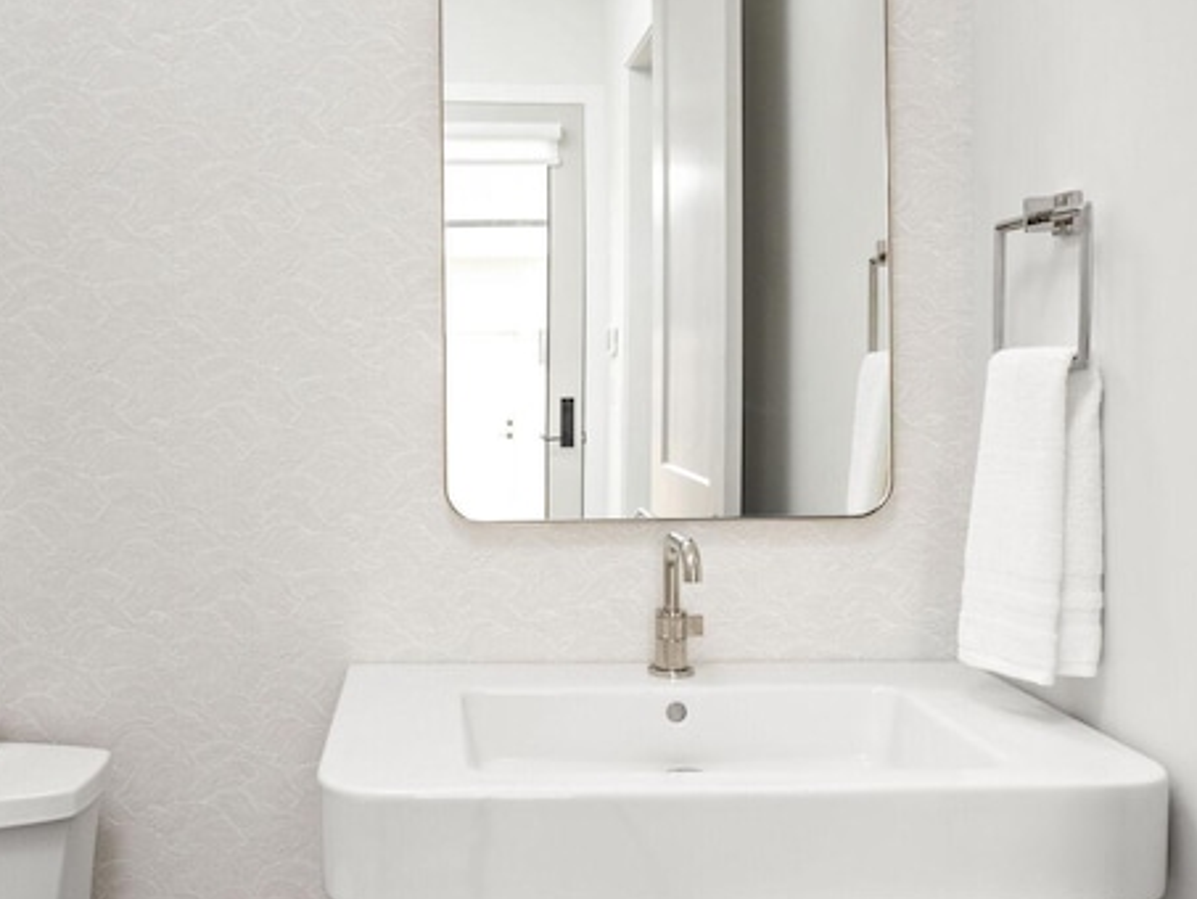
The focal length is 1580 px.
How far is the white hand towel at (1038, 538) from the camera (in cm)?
151.5
